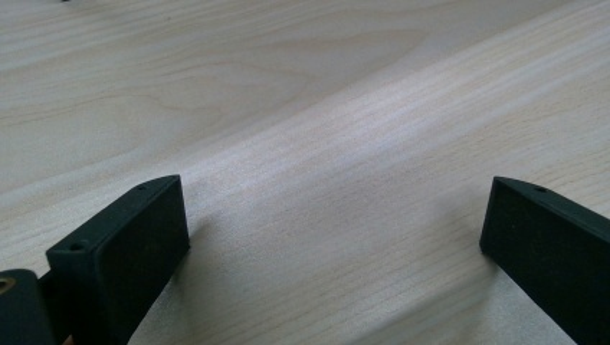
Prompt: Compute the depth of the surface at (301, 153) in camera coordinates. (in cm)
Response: 15.8 cm

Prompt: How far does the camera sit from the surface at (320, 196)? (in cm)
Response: 14.7 cm

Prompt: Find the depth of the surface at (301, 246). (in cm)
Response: 13.5 cm

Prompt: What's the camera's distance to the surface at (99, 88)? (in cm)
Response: 18.0 cm

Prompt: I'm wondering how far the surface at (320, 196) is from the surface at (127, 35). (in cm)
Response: 16.9 cm

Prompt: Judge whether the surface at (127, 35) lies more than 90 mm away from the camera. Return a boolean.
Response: true

